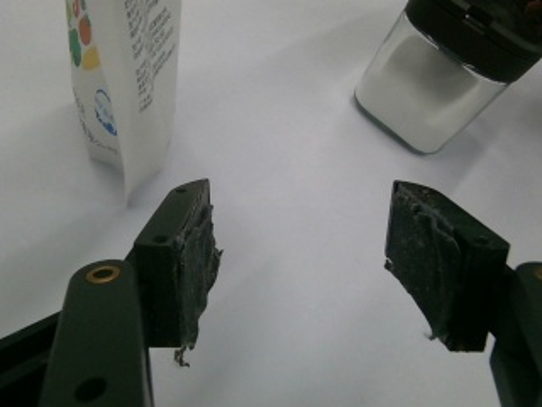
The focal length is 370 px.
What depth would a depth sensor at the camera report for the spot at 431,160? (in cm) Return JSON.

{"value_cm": 24.7}

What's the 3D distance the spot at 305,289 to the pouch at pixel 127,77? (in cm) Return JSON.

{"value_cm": 11.5}

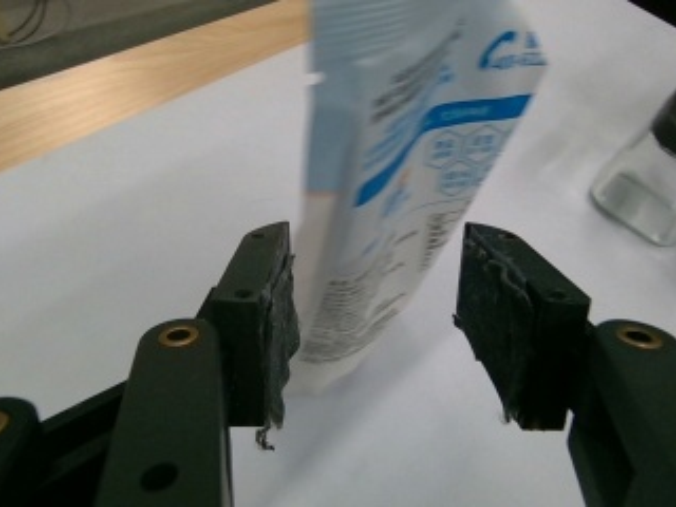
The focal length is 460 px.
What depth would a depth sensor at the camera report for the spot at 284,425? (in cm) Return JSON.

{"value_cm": 21.7}

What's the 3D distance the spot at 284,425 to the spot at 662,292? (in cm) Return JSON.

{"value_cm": 27.2}

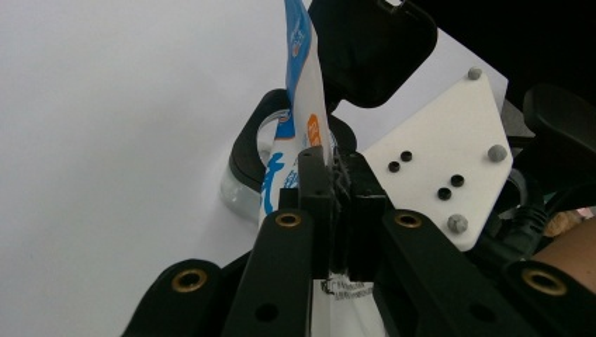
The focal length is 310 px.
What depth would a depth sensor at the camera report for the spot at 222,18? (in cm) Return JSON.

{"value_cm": 32.5}

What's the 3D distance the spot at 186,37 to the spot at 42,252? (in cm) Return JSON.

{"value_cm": 21.9}

